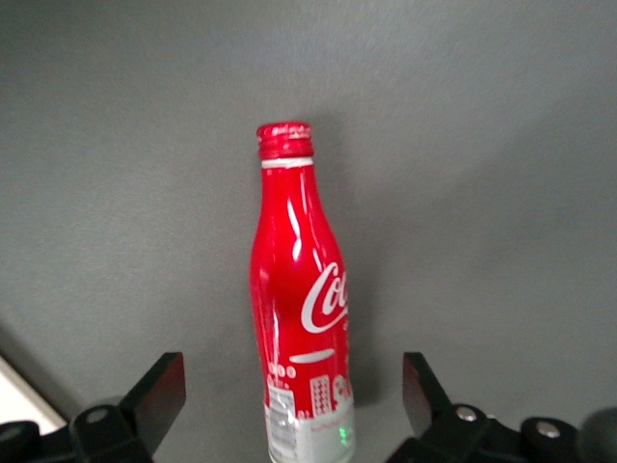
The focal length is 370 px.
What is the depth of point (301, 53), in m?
0.206
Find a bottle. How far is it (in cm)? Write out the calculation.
Location: (299, 282)
Endpoints: (251, 295), (346, 290)
Size in the image = sqrt((346 - 251)^2 + (295 - 290)^2) = 95 px
True size: about 4.9 cm
Distance = focal length * true size / size in the image = 370 * 4.9 / 95 = 19.1 cm
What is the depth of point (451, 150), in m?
0.214
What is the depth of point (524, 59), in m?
0.205
